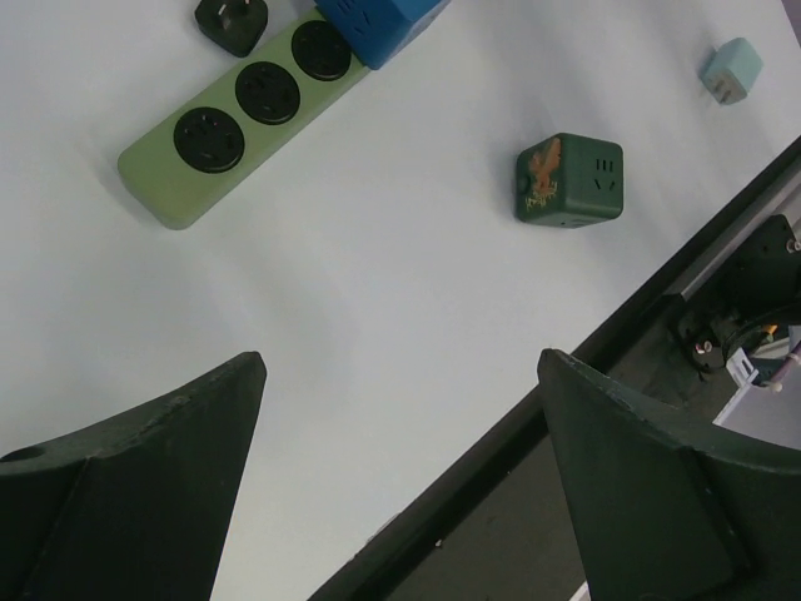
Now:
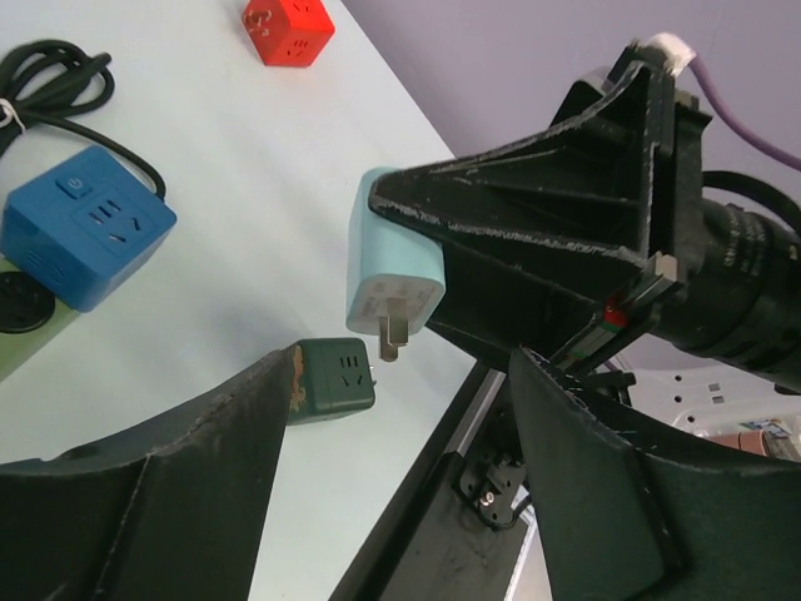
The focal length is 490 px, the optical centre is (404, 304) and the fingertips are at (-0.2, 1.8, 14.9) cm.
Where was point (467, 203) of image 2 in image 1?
out of view
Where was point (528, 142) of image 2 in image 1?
out of view
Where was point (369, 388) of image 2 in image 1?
[619, 197]
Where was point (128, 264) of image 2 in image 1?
[429, 11]
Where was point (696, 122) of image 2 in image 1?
out of view
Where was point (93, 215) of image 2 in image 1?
out of view
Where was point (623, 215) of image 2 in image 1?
out of view
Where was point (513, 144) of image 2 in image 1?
out of view
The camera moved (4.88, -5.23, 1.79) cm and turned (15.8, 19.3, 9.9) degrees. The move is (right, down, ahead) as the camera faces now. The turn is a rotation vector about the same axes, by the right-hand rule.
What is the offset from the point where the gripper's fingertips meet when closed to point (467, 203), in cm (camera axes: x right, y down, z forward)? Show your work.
Same point in image 1: out of view, so can't triangulate
Depth by eye: about 15.4 cm
Right of the camera = (x - centre x) * depth / focal length = (467 - 404) * 15.4 / 490 = 2.0 cm
Down from the camera = (y - centre y) * depth / focal length = (203 - 304) * 15.4 / 490 = -3.2 cm
From the fingertips = (right, down, depth) - fingertips = (2.0, -3.2, 15.4) - (-0.2, 1.8, 14.9) = (2.2, -5.0, 0.5) cm
Between the fingers? no
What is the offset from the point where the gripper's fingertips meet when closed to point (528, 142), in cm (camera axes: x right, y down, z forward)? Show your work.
Same point in image 1: out of view, so can't triangulate
Depth by eye: about 16.6 cm
Right of the camera = (x - centre x) * depth / focal length = (528 - 404) * 16.6 / 490 = 4.2 cm
Down from the camera = (y - centre y) * depth / focal length = (142 - 304) * 16.6 / 490 = -5.5 cm
From the fingertips = (right, down, depth) - fingertips = (4.2, -5.5, 16.6) - (-0.2, 1.8, 14.9) = (4.4, -7.3, 1.7) cm
Between the fingers? no
